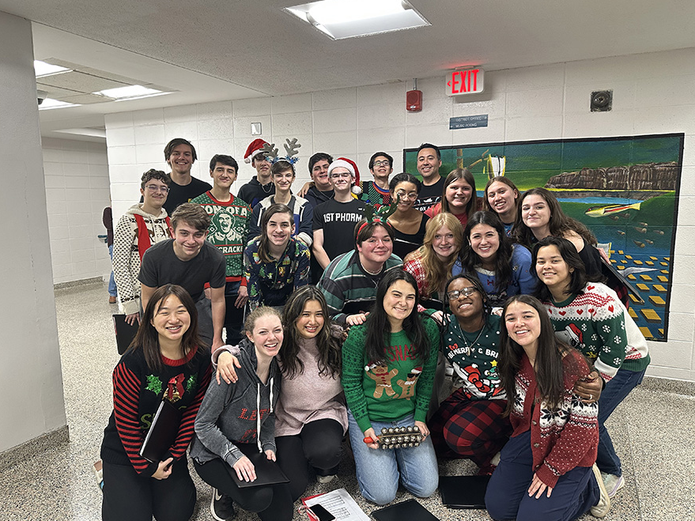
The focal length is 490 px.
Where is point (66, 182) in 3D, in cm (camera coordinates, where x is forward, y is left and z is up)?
(807, 463, 129)

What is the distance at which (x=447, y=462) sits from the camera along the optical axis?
2.78m

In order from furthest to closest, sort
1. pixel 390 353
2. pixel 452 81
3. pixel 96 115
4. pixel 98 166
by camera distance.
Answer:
pixel 98 166 > pixel 96 115 > pixel 452 81 > pixel 390 353

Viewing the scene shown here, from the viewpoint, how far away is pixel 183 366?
7.16 ft

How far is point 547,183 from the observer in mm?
3982

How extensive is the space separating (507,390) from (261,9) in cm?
234

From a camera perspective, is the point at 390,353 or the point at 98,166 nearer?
the point at 390,353

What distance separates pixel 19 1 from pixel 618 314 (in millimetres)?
3263

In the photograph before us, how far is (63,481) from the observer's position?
8.52ft

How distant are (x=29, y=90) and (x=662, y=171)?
4.19m

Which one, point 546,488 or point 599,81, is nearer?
point 546,488

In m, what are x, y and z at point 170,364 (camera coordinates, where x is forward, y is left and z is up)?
(2.15, 0.78, -0.46)

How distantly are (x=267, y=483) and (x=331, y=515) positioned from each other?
0.39m

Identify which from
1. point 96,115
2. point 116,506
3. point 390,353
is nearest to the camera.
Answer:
point 116,506

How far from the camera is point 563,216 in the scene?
2.59 m

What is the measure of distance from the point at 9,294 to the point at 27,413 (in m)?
0.70

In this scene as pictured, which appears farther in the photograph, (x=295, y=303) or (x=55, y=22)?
(x=55, y=22)

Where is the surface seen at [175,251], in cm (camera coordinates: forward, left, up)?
(263, 92, 5)

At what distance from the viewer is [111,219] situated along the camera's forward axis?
6.65 metres

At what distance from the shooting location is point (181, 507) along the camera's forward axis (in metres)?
2.15

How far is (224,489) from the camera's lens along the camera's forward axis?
2.15 m

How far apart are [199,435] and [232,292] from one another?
1.28 m

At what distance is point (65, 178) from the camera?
26.4ft
